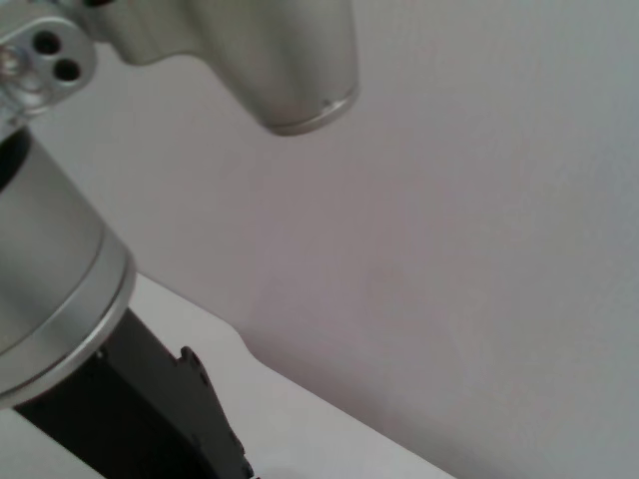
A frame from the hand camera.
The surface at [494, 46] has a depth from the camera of 372 mm.
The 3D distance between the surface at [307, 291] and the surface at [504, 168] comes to 192 mm.
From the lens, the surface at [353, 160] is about 440 mm away.
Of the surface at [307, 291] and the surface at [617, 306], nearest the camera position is the surface at [617, 306].
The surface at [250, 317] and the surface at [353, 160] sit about 185 mm from each other.
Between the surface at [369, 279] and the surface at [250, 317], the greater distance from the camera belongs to the surface at [250, 317].
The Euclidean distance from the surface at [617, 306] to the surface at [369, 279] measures 171 mm.
